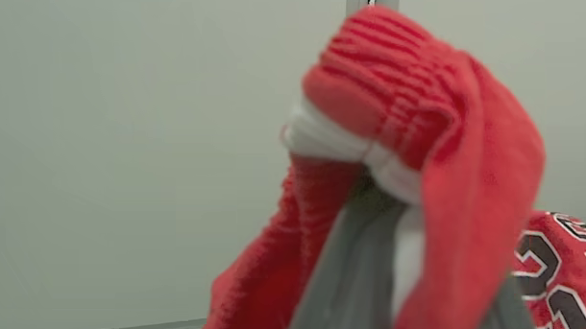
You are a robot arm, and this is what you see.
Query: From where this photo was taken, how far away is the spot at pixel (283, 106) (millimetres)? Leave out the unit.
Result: 711
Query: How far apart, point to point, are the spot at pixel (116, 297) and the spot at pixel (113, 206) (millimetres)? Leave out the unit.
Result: 152
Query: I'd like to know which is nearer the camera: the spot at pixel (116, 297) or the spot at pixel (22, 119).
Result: spot at pixel (22, 119)
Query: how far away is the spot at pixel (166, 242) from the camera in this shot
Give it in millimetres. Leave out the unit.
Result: 783
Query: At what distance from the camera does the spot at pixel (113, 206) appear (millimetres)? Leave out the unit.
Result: 753
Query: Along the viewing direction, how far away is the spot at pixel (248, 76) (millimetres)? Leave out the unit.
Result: 689
